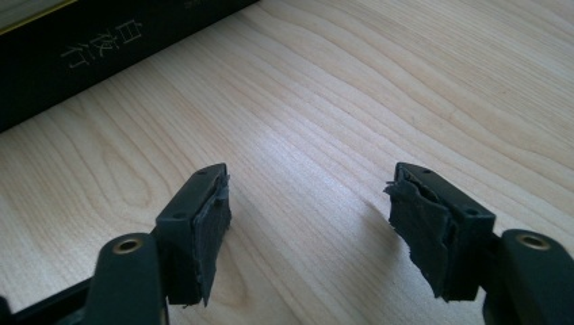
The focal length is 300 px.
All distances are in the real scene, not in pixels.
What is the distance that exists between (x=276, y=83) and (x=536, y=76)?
0.13m

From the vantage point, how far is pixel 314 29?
0.16 m

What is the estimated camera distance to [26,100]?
4.52 inches

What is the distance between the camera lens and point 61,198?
0.352 ft

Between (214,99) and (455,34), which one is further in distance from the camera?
(455,34)

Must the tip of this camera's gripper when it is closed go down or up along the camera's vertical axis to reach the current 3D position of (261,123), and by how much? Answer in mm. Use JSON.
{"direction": "up", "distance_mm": 23}

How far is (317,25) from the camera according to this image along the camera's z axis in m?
0.16

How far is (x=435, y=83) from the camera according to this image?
144mm

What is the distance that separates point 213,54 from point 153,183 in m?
0.07

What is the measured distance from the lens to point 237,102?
0.13 metres

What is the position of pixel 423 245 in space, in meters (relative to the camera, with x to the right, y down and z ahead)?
(0.035, 0.021, 0.075)

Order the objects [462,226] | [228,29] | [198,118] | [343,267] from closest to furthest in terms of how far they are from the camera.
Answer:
[462,226] → [343,267] → [198,118] → [228,29]

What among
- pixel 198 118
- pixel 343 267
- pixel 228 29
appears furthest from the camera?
pixel 228 29

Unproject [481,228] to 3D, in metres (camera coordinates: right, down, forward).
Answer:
(0.041, 0.014, 0.062)

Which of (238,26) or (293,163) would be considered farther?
(238,26)

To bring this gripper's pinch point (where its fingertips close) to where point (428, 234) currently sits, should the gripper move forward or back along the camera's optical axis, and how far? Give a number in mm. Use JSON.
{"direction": "back", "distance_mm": 39}

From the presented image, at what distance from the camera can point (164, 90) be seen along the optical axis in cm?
13.4

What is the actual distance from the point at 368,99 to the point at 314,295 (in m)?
0.09

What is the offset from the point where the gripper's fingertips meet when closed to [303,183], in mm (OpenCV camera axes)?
(-2, 2, 3)

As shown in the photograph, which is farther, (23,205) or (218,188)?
(23,205)

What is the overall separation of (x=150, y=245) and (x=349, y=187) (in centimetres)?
7.7

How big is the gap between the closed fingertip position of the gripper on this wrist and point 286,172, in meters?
0.01

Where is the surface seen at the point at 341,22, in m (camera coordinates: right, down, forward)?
(0.031, -0.078, 0.163)

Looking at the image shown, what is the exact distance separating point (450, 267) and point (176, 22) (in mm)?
145

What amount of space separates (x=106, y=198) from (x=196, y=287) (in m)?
0.07

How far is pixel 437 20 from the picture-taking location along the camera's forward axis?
16.8cm

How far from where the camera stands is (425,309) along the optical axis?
0.10m
